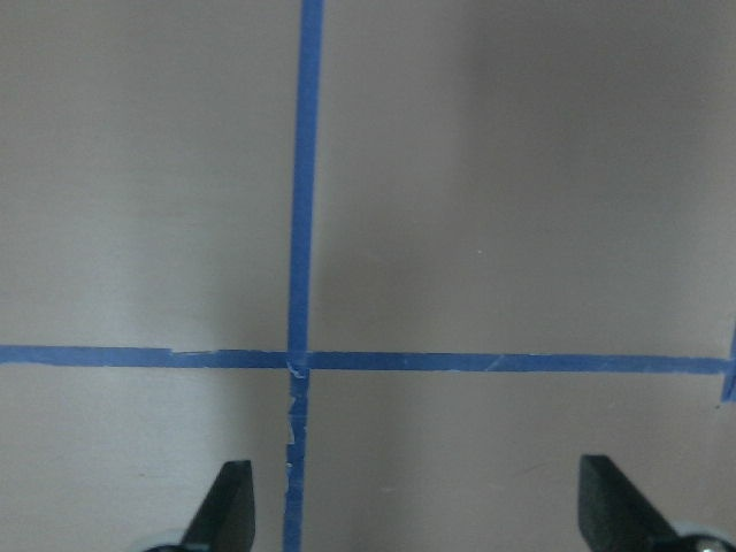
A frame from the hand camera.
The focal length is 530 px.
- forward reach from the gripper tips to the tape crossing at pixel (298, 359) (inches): 5
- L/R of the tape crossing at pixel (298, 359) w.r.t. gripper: left
